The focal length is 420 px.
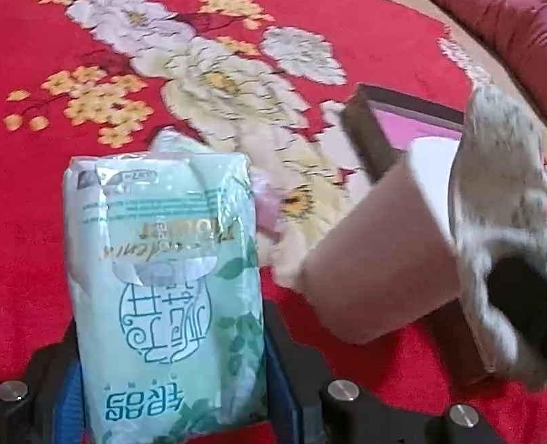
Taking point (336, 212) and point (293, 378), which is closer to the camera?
point (293, 378)

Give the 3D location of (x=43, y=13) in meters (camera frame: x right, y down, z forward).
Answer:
(-0.241, -0.231, 0.363)

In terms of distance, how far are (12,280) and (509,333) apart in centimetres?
23.8

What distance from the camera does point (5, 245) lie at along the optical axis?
0.695 feet

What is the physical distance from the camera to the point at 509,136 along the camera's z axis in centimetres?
11.1

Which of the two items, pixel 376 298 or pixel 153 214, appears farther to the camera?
pixel 376 298

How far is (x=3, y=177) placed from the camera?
236 millimetres

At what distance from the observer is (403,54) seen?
2.025 feet

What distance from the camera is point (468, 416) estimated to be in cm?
7.5

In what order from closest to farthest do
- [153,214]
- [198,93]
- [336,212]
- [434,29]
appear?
[153,214]
[336,212]
[198,93]
[434,29]

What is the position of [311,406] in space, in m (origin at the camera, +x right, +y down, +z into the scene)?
(0.009, 0.037, 0.079)

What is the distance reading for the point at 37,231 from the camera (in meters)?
0.23

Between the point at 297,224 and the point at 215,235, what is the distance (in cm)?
21.0

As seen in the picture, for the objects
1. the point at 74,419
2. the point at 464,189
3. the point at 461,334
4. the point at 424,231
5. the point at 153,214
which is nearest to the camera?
the point at 74,419

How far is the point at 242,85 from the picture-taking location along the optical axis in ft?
1.33

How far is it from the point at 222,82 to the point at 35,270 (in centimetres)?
26.5

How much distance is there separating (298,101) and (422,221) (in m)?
0.25

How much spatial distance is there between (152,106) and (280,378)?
0.30 m

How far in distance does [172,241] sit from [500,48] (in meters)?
1.14

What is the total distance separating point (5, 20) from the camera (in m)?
0.33

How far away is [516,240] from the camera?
0.349 feet

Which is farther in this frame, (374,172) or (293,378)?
(374,172)

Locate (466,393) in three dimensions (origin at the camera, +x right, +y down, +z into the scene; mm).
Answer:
(155, 129, 278)
